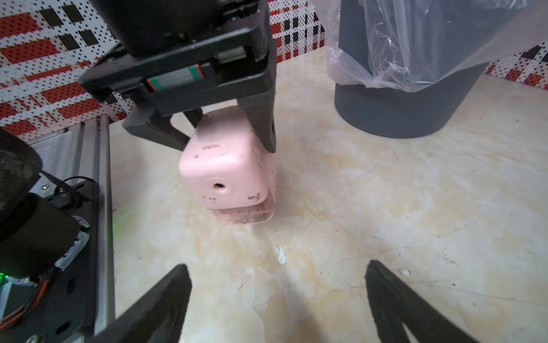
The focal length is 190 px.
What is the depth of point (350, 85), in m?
0.291
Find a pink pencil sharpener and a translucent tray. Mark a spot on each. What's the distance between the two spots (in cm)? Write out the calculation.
Pink pencil sharpener: at (225, 169), depth: about 12.2 cm
Translucent tray: at (243, 215), depth: about 16.1 cm
Offset across the image: about 3.6 cm
Depth offset = 16.1 - 12.2 = 3.9 cm
Total distance = sqrt(offset across the image^2 + depth offset^2) = sqrt(3.6^2 + 3.9^2) = 5.3 cm
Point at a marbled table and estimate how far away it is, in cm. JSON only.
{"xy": [386, 207], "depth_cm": 22.8}
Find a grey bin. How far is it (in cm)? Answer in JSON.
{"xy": [395, 113], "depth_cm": 27.2}
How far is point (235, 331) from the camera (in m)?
0.164
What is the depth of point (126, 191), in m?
0.279
